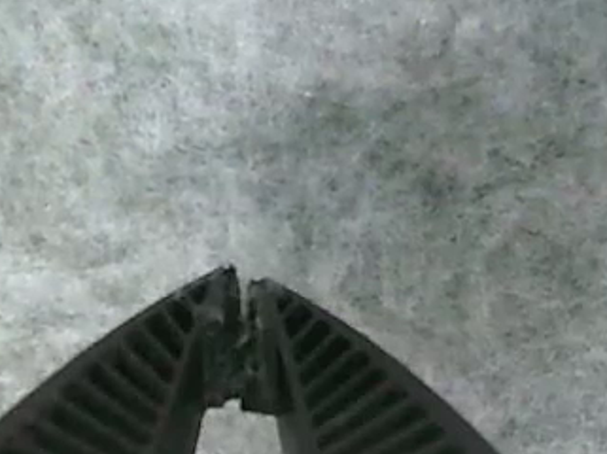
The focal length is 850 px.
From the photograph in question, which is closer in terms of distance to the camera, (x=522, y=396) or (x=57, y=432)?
(x=57, y=432)

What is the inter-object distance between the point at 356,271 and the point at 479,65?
3.9 centimetres

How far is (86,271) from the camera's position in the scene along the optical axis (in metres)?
0.140

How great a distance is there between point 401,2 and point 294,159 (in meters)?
0.030

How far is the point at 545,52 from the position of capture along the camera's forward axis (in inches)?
5.26

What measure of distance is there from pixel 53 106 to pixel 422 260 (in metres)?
0.065

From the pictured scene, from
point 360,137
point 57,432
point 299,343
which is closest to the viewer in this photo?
point 57,432

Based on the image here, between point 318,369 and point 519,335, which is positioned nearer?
point 318,369

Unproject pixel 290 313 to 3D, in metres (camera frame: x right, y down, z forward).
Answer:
(-0.002, 0.012, 0.121)

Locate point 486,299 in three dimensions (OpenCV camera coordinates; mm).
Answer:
(30, 12, 140)

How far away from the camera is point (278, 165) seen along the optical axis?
0.137m

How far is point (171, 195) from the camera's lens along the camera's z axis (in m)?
0.138

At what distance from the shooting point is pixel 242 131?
5.39 inches

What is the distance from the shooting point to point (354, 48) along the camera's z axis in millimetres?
135

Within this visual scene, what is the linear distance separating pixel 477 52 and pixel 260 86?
3.5cm

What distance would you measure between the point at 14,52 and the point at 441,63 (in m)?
0.069

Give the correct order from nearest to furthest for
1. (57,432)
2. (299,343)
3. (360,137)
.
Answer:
(57,432), (299,343), (360,137)

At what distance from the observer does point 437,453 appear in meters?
0.096

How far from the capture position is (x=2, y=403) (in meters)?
0.144

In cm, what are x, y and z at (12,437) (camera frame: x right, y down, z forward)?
(-3.1, 2.2, 9.4)

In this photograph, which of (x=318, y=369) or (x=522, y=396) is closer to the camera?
(x=318, y=369)

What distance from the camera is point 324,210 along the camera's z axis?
0.138 meters

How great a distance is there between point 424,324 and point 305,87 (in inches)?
1.70
